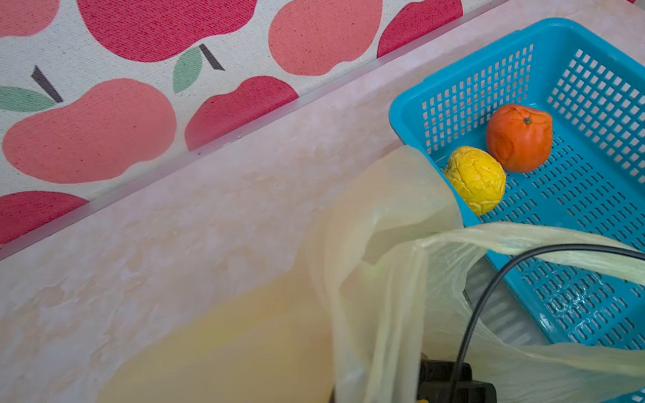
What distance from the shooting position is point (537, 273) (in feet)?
1.14

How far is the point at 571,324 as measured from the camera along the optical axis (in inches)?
12.68

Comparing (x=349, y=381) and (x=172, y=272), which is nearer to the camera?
(x=349, y=381)

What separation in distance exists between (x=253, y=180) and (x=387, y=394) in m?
0.42

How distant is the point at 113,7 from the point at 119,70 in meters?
0.07

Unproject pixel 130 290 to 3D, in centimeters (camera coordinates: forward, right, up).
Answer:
(44.8, -22.0, -9.3)

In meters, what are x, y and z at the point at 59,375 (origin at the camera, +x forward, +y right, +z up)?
(0.422, -0.271, -0.166)

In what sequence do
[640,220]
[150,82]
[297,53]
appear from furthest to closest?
[297,53], [150,82], [640,220]

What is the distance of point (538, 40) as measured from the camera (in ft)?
1.19

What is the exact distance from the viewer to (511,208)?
38.0cm

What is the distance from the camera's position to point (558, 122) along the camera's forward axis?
408mm

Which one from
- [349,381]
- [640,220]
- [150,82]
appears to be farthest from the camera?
[150,82]

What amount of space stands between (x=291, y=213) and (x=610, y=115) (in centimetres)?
39.7

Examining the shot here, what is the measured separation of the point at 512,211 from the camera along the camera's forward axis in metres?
0.38

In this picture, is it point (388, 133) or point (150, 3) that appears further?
point (388, 133)

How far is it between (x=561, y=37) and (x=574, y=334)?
1.021 ft

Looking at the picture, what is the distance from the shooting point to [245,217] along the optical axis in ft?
1.50

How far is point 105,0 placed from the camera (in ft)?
1.21

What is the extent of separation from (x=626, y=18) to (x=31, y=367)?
0.91 metres

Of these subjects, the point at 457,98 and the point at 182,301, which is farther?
the point at 182,301

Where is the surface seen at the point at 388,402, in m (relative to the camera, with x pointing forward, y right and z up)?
(0.076, 0.014, -0.039)

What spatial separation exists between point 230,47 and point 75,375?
38.5 cm

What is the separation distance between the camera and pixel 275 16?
44.7cm
